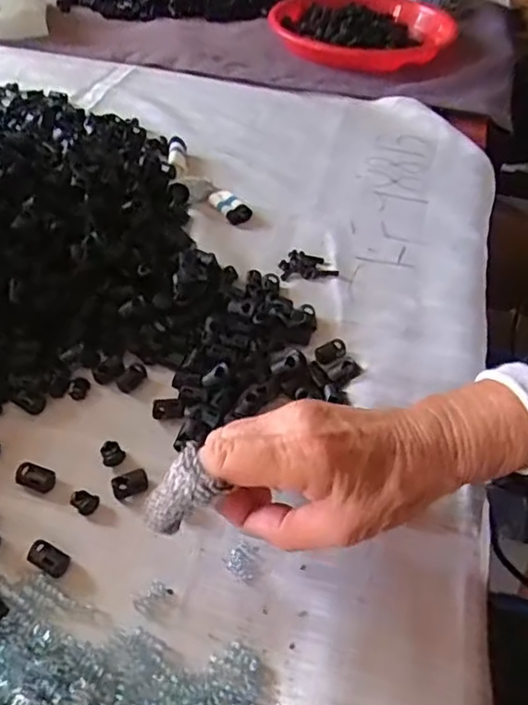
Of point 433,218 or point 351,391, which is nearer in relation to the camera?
point 351,391

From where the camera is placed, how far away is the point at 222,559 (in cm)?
31.7

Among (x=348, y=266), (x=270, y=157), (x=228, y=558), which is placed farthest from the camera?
(x=270, y=157)

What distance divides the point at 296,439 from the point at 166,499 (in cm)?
6.7

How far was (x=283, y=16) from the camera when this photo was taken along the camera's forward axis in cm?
73.7

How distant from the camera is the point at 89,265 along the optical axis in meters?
0.417

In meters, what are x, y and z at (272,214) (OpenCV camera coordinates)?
(0.007, -0.121, 0.520)

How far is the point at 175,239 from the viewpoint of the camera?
47.3 cm

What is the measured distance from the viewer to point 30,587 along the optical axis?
0.982 ft

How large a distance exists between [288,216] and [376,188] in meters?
0.092

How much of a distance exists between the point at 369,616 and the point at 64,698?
0.142 meters

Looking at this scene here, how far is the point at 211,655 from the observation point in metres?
0.285

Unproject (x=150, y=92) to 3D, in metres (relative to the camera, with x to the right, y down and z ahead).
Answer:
(-0.128, -0.292, 0.667)

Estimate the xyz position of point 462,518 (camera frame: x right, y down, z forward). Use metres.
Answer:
(0.112, 0.093, 0.336)

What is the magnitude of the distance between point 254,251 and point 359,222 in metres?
0.100

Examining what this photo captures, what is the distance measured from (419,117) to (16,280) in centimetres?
41.7

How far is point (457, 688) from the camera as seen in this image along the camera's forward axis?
0.910 ft

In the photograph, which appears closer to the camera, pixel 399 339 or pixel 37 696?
pixel 37 696

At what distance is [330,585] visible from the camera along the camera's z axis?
0.995 ft

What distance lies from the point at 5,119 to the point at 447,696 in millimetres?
623

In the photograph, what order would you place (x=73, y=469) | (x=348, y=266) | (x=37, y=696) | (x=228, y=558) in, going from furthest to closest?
(x=348, y=266) → (x=73, y=469) → (x=228, y=558) → (x=37, y=696)

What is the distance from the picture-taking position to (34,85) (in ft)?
2.209

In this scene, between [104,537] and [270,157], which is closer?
[104,537]
